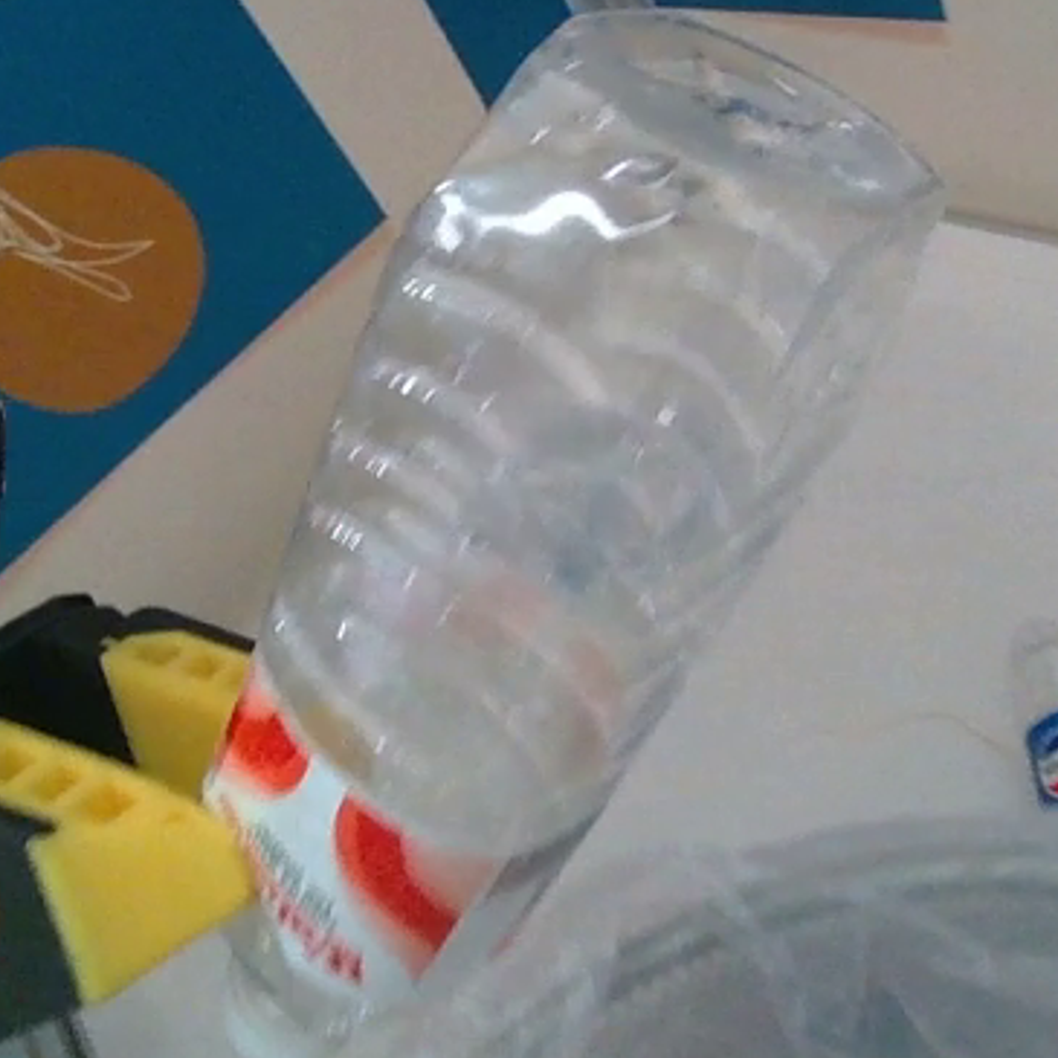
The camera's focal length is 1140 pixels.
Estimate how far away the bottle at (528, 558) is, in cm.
16.4
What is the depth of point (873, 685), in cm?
54.2
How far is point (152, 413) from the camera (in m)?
0.74
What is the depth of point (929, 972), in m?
0.20
